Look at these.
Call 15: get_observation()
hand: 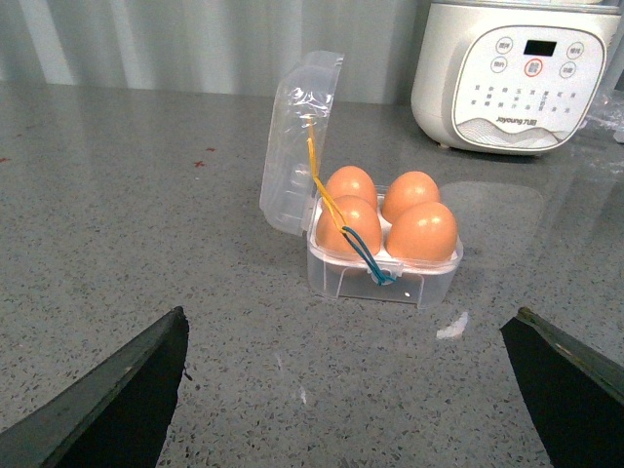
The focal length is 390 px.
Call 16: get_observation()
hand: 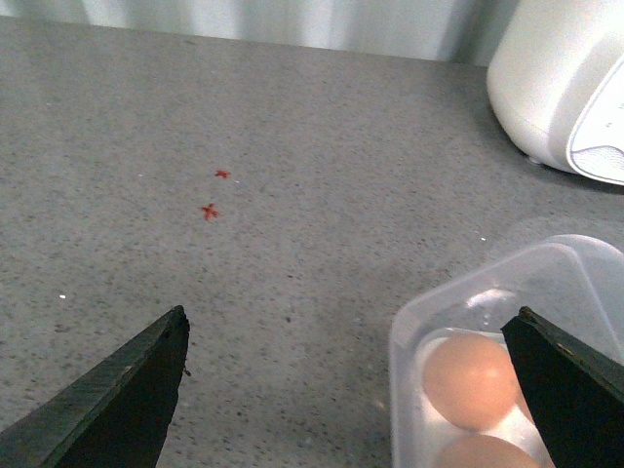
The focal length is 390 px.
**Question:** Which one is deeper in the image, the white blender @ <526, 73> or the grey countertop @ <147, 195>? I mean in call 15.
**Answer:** The white blender is the more distant one.

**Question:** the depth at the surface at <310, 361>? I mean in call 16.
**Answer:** Somewhere near 0.223 m.

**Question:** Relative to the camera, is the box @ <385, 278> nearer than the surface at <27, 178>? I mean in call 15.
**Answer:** Yes

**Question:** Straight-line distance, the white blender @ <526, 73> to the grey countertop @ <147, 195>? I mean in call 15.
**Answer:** Close to 0.413 m.

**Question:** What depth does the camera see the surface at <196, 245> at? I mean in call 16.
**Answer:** It's 0.275 m away.

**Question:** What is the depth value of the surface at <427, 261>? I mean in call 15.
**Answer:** Around 0.232 m.

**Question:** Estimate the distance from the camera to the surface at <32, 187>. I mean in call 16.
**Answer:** 0.301 m.

